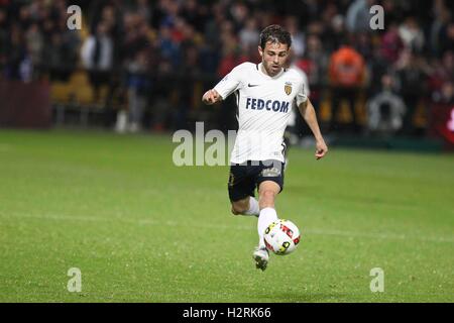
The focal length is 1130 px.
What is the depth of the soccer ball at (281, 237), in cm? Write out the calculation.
Opposite edges: (263, 237), (300, 237)
Actual size: about 29.3 cm
Apparent size = 300 - 263 = 37 px
Depth = focal length * actual size / apparent size = 1130 * 29.3 / 37 = 894.8 cm
